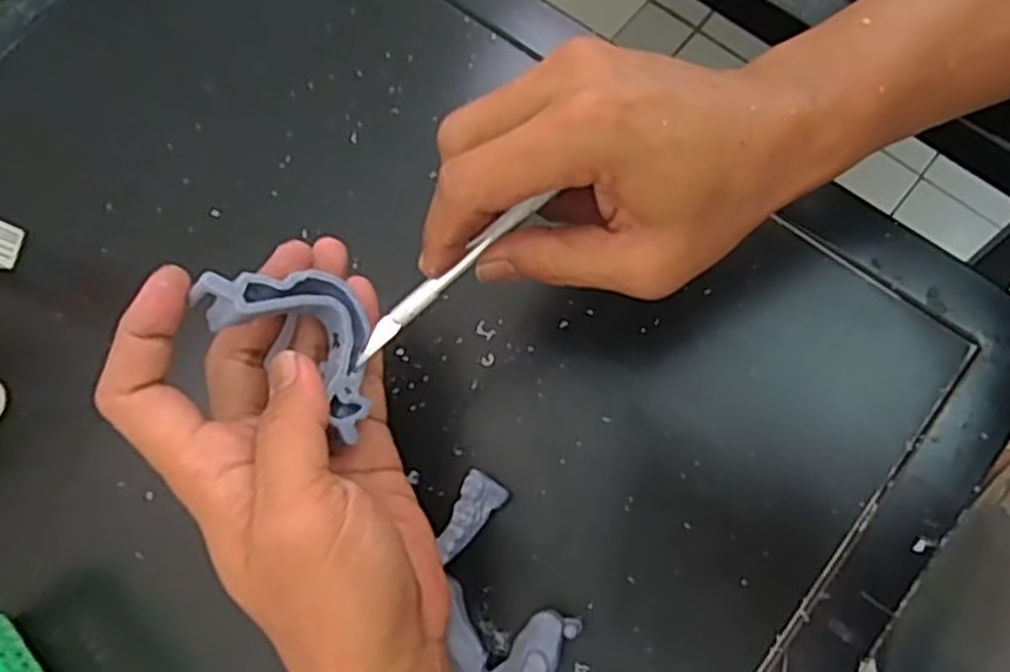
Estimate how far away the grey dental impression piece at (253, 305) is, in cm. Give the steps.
Endpoints: (203, 273), (366, 416)
Physical size ~ 8.4 cm
Apparent size = sqrt((366 - 203)**2 + (416 - 273)**2) = 217 px
Focal length ~ 790 px
Depth = focal length * physical size / apparent size = 790 * 8.4 / 217 = 30.6 cm
